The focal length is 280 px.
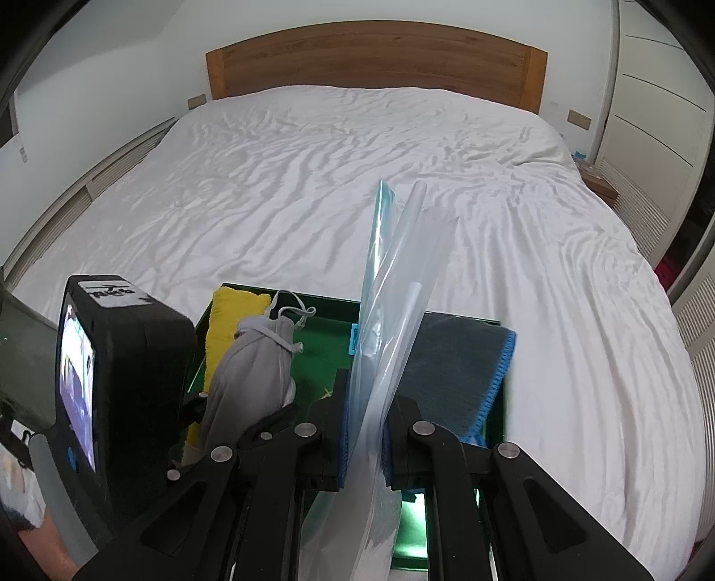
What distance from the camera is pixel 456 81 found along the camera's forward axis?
2.772 feet

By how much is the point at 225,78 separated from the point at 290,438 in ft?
5.485

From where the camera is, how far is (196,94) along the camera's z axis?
3.661 feet

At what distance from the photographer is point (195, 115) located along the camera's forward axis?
0.819 metres

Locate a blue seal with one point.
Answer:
(354, 339)

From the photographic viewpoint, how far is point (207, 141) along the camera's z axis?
636 millimetres

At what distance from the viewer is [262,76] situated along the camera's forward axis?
0.992 metres

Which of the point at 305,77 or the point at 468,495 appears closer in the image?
the point at 468,495

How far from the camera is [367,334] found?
0.106m

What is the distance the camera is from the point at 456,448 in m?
0.067

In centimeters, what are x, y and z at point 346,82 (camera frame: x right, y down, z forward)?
(-3.6, -96.9, 97.0)

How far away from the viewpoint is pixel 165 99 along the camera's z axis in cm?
108.7

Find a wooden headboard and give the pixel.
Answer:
[376, 58]

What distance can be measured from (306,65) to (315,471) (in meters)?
1.434

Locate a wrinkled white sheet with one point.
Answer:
(358,179)

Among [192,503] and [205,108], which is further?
[205,108]

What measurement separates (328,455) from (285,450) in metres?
0.012

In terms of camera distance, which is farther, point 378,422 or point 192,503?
point 378,422

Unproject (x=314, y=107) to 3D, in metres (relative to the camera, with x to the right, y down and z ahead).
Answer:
(-0.120, -0.574, 0.683)

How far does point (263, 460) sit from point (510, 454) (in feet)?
0.224
